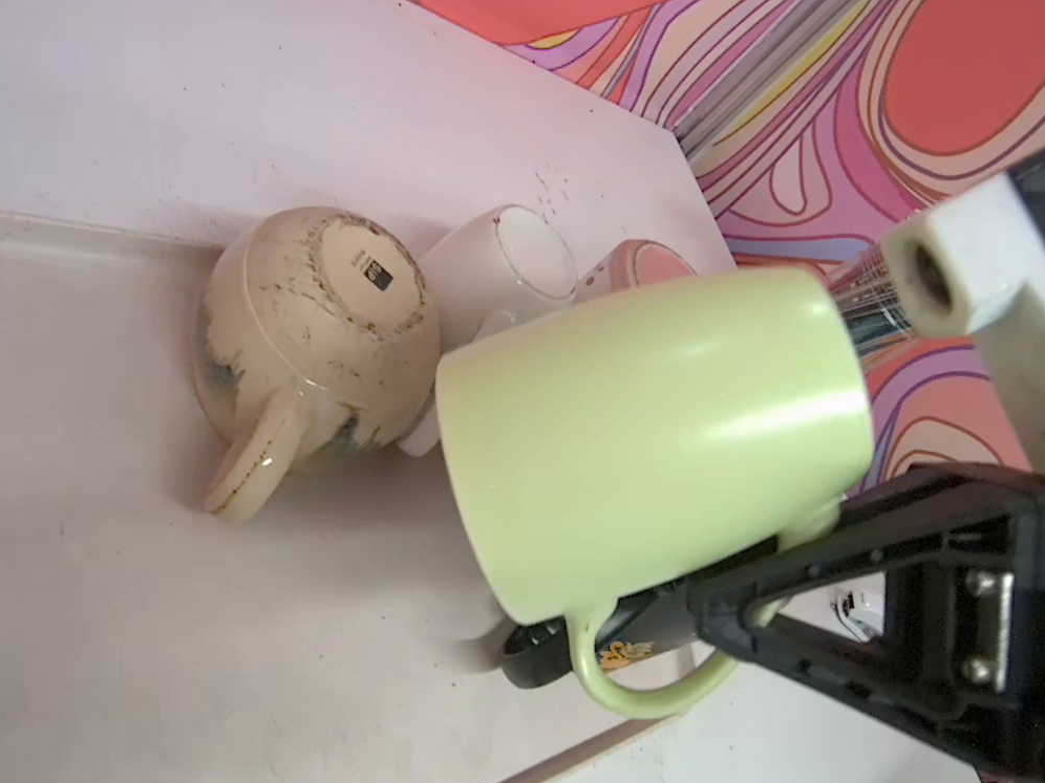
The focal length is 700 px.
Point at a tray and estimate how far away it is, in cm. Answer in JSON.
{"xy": [0, 493], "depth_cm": 25.0}
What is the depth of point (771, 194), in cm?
81.9
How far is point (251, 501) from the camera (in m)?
0.26
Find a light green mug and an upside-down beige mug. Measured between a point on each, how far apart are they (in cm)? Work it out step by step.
Light green mug: pixel (642, 428), depth ≈ 17.8 cm
Upside-down beige mug: pixel (315, 330), depth ≈ 26.0 cm
Offset in the image plane ≈ 10.7 cm
Depth offset = 26.0 - 17.8 = 8.2 cm
Distance = √(offset in the image plane² + depth offset²) = √(10.7² + 8.2²) = 13.5 cm
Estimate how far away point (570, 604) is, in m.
0.20
